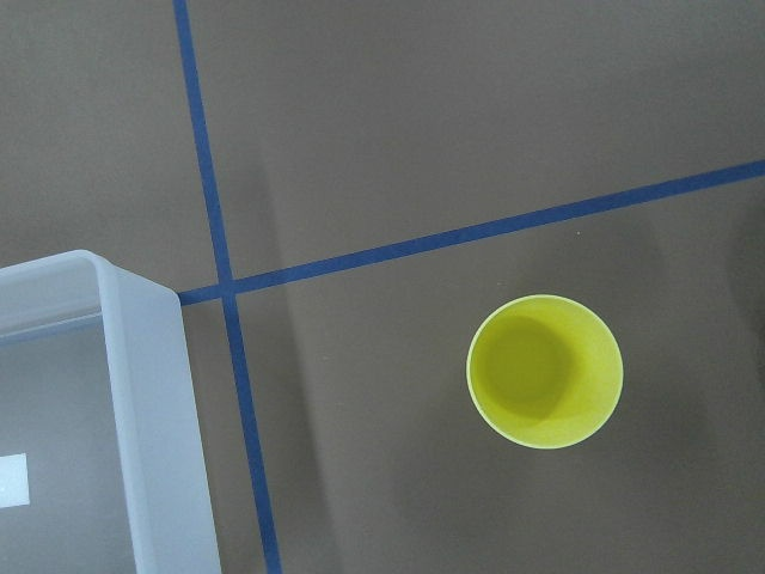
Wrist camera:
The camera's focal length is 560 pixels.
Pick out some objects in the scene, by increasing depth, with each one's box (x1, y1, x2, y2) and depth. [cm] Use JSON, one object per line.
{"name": "yellow cup", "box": [466, 294, 623, 448], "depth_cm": 35.7}
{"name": "white plastic bin", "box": [0, 251, 220, 574], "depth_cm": 38.4}

